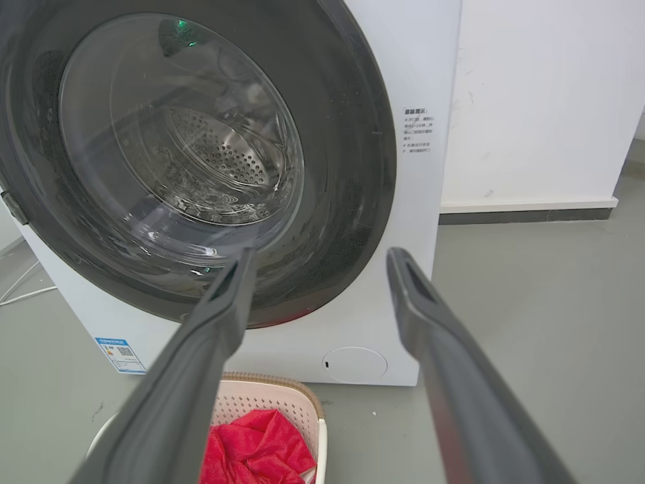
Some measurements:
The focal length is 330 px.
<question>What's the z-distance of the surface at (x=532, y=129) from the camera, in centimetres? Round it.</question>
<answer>~89 centimetres</answer>
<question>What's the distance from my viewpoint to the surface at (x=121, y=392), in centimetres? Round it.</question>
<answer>~68 centimetres</answer>
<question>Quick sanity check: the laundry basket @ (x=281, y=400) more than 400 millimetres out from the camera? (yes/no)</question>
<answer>Yes</answer>
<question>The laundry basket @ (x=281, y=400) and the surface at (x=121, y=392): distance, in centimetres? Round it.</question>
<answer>~40 centimetres</answer>
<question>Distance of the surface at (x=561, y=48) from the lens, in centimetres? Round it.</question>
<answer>~77 centimetres</answer>
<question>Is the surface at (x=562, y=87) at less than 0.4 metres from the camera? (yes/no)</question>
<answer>No</answer>
